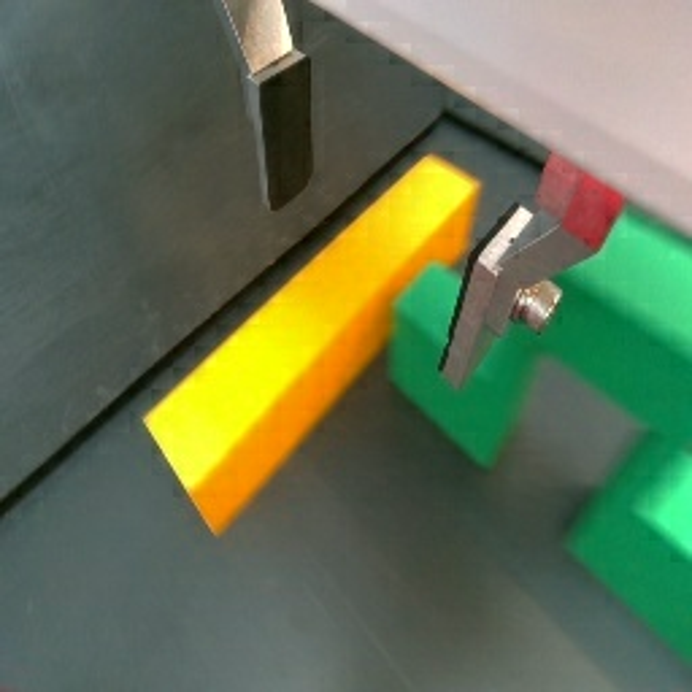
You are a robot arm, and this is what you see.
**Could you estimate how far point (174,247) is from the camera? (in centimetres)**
around 23.7 centimetres

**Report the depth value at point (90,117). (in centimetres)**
around 21.6 centimetres

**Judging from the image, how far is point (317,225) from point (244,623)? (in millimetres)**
around 192 millimetres

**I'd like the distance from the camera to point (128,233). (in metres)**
around 0.226 metres

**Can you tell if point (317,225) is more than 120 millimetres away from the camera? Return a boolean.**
true

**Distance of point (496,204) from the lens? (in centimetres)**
around 29.4 centimetres

